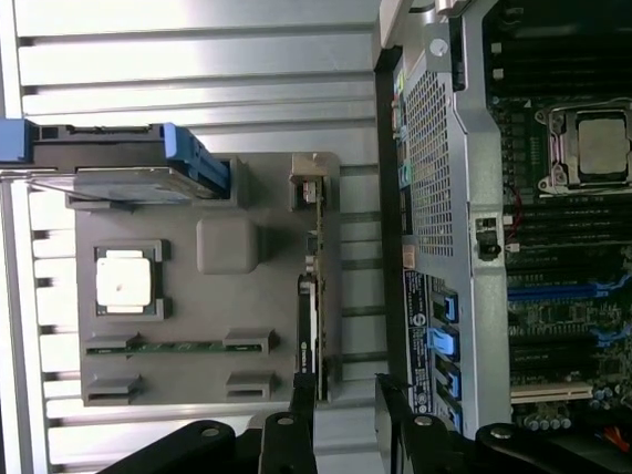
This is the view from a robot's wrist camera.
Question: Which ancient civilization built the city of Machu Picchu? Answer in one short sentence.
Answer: The Inca built Machu Picchu.

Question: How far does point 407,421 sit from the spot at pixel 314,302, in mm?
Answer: 182mm

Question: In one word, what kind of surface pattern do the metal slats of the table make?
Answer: Stripes

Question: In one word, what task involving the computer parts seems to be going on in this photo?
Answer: Assembly

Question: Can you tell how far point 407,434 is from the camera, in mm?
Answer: 99mm

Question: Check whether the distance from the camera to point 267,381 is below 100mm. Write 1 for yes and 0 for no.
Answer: 0

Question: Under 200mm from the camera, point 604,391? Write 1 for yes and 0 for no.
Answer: 0

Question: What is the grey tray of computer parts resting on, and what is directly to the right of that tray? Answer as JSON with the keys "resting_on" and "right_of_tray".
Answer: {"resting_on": "slatted metal table", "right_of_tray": "open computer case"}

